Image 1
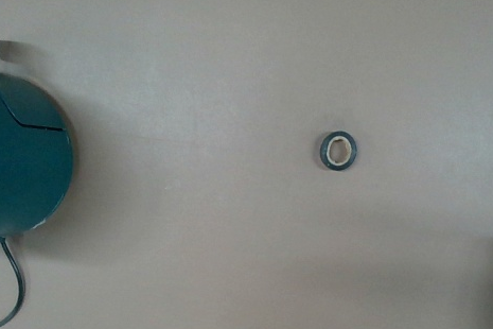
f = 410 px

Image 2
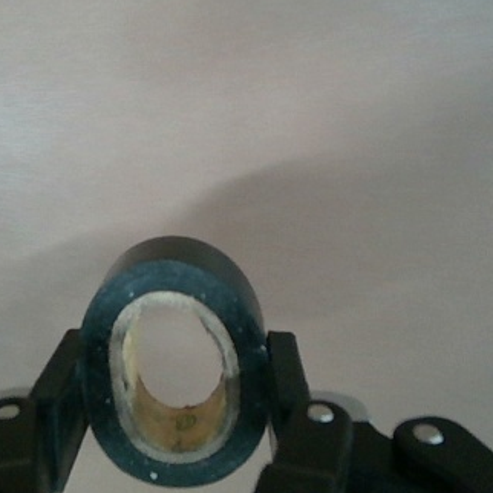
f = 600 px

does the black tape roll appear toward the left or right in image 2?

left

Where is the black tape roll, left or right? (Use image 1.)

right

